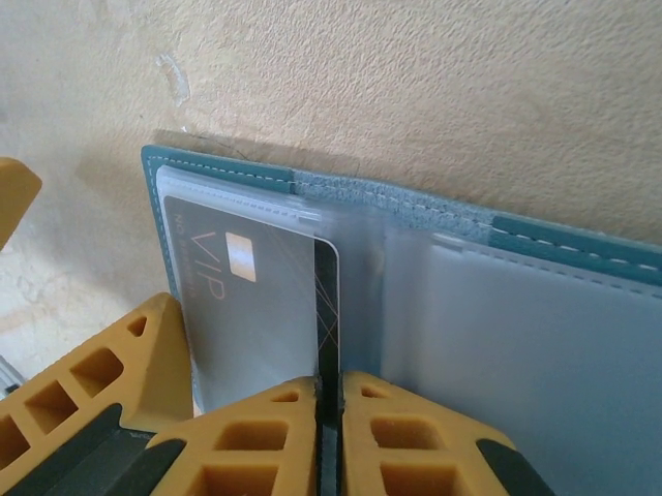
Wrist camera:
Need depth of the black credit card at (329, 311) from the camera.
3.4 inches
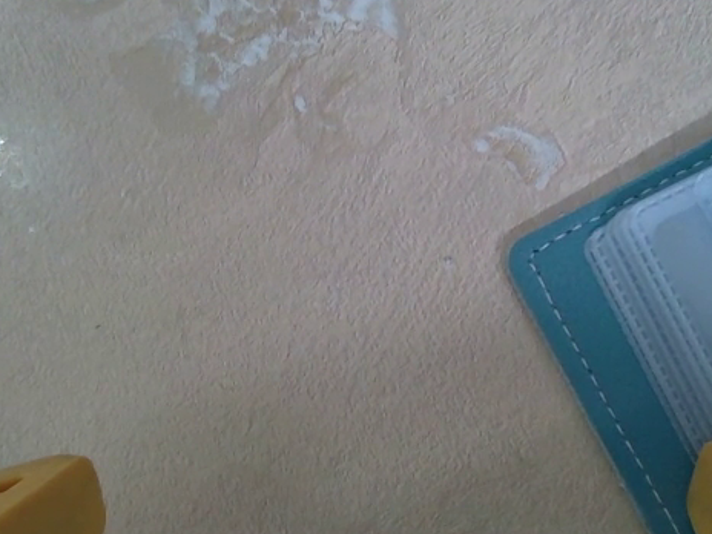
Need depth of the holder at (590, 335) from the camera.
3.6 inches
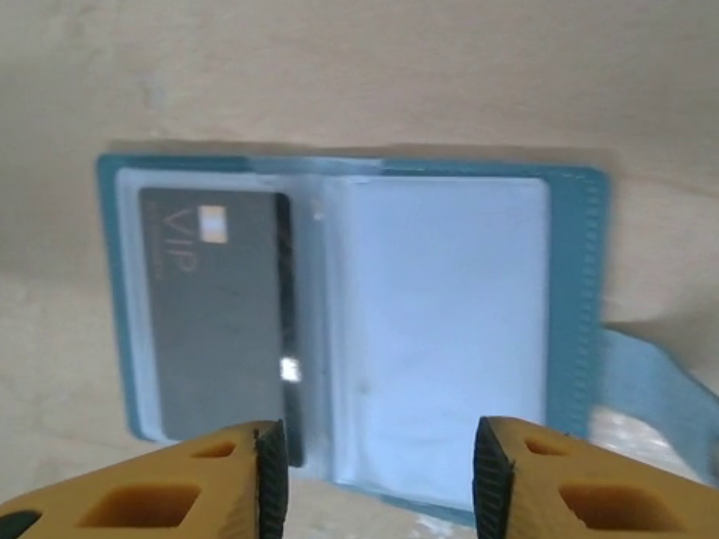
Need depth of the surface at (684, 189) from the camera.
5.5 inches
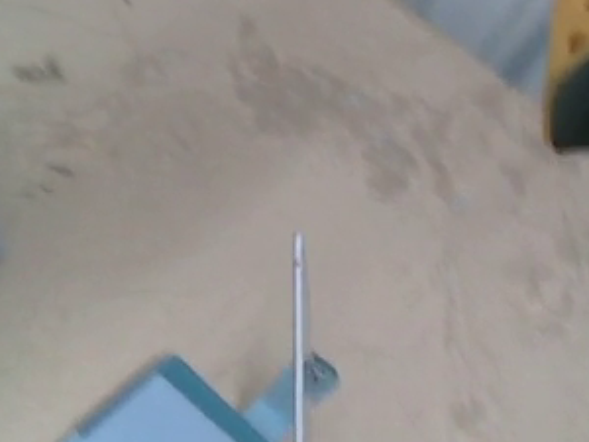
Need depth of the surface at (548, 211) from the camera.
22.0 inches
